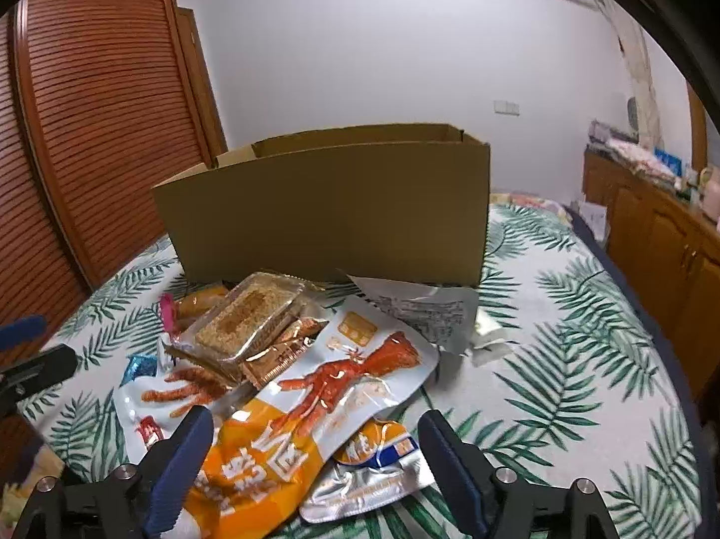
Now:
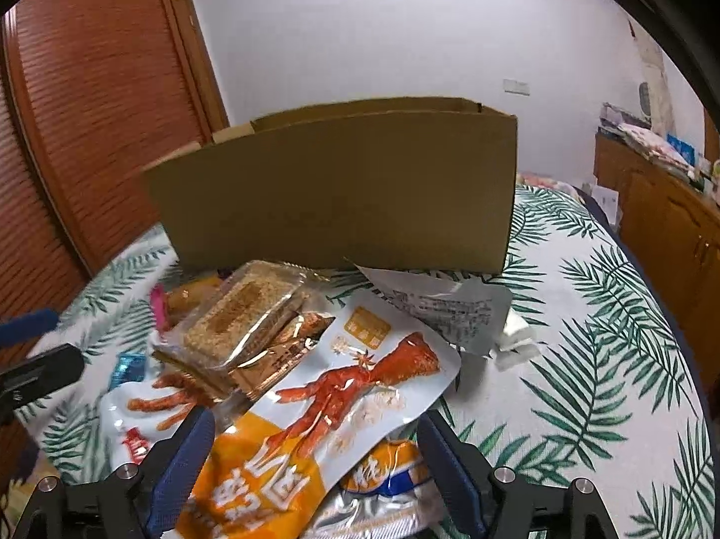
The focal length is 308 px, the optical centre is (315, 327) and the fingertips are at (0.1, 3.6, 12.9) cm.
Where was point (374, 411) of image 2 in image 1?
[363, 397]
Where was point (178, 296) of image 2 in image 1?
[188, 302]
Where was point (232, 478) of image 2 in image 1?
[240, 456]
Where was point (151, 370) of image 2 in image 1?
[162, 367]
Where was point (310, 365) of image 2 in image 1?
[308, 360]
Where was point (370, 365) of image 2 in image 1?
[359, 359]
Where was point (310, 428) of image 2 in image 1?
[309, 410]
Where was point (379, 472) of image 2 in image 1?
[369, 447]
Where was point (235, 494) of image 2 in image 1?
[243, 468]
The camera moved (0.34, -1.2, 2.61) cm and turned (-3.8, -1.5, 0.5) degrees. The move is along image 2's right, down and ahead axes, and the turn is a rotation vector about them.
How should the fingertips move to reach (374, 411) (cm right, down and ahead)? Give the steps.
In image 1: (363, 397)
Lens distortion: small
Corrected for the turn = (363, 397) rotated by (3.8, 1.5, -0.5) degrees = (371, 376)
Shift in y = 376 - 411 = -35 px
Pixels from centre = 376 - 327 = 49 px
Depth = (focal length × move down - pixels from centre × move ahead) / shift = (308 × (-1.2) - 49 × 2.61) / (-35) = (-369.6 - 127.89) / (-35) = -497.49 / (-35) = 14.2 cm
Right of the camera ≈ 2.8 cm
Down from the camera ≈ 4.0 cm
From the fingertips = (right, down, depth) - fingertips = (2.8, 4.0, 14.2) - (0.1, 3.6, 12.9) = (2.7, 0.4, 1.3) cm
Between the fingers? maybe
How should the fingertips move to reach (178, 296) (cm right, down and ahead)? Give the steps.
In image 1: (188, 302)
Lens distortion: too large to triangulate
Estimated depth ≈ 21.7 cm
Right of the camera ≈ -10.4 cm
Down from the camera ≈ -2.3 cm
From the fingertips = (right, down, depth) - fingertips = (-10.4, -2.3, 21.7) - (0.1, 3.6, 12.9) = (-10.5, -5.9, 8.8) cm
Between the fingers? no
